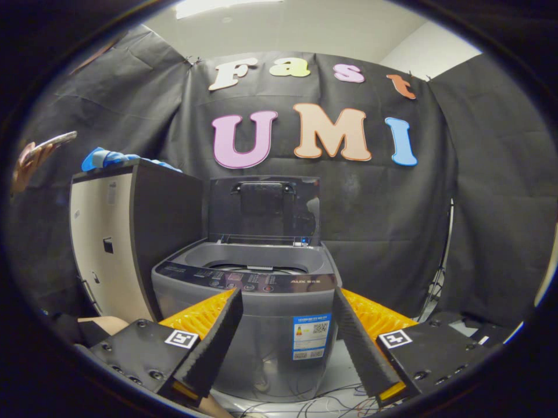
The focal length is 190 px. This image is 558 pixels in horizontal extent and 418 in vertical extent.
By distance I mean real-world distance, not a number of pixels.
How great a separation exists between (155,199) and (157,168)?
7.1 cm

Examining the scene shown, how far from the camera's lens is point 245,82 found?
0.753 metres

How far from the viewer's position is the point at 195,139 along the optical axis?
2.589ft

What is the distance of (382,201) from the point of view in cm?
70.0

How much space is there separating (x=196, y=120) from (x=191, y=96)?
0.224 metres

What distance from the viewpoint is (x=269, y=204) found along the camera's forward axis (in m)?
0.541

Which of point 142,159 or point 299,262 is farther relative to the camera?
point 299,262

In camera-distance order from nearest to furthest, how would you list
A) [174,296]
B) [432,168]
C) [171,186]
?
[174,296] < [171,186] < [432,168]

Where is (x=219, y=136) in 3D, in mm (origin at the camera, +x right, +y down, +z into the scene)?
(-269, -372, 762)

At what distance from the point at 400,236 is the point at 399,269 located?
0.175 meters

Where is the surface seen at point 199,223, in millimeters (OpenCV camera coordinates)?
(-248, 48, 552)

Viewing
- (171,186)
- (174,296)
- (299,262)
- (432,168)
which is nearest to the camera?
(174,296)

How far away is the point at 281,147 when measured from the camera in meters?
0.718

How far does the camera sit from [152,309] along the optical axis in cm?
25.8

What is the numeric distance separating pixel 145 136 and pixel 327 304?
3.072 ft

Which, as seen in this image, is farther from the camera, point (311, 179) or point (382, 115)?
point (382, 115)

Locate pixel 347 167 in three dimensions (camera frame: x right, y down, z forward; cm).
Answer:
(27.0, -19.2, 70.5)

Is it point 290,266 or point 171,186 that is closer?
point 171,186

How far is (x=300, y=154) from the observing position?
0.708 meters

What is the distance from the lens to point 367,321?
83 mm

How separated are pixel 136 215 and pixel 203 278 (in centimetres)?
16.9

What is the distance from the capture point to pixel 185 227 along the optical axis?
0.464 m

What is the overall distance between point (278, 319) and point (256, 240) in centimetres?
32.0
